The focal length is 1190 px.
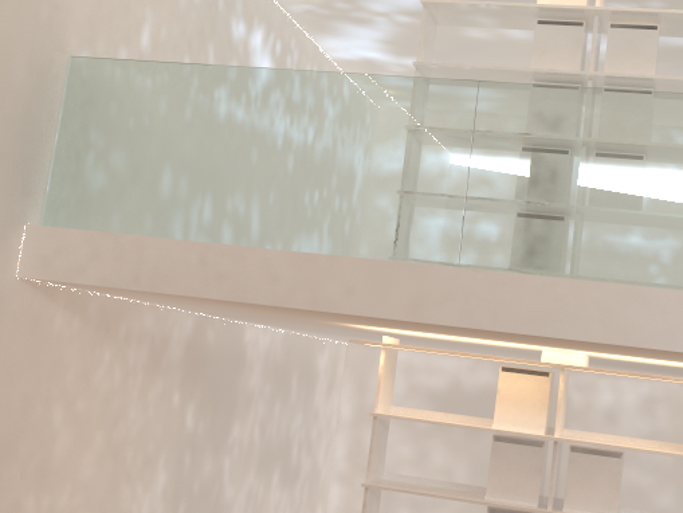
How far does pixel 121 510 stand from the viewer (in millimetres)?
6261

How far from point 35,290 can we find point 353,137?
1.54 m

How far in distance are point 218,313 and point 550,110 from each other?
258cm

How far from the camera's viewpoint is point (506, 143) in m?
4.66

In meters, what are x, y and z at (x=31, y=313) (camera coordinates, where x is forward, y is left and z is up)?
(5.18, 1.33, -0.24)

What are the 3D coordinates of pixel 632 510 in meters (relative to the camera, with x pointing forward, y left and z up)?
(5.73, -1.38, -1.20)

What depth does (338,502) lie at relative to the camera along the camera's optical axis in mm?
10001

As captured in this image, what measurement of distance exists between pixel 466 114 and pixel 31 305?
2.03 m

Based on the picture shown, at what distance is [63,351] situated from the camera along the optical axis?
549cm

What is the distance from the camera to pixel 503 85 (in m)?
4.69

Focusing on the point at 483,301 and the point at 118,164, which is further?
the point at 118,164

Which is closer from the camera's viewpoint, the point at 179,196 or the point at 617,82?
the point at 179,196

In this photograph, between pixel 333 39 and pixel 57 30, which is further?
pixel 333 39

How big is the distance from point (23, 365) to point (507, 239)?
7.02 ft

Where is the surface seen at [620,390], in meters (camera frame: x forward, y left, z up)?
(9.52, -2.22, -1.06)

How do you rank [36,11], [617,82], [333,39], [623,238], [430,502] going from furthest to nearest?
[430,502]
[333,39]
[617,82]
[36,11]
[623,238]

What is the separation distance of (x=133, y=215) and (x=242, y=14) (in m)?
2.45

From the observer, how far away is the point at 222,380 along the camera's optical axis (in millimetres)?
7438

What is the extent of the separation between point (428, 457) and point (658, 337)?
5.71 m

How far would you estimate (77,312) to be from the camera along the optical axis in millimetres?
5566

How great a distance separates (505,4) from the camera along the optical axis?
19.0ft

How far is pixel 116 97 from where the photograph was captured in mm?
5133

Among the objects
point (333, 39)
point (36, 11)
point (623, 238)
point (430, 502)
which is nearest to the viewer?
point (623, 238)
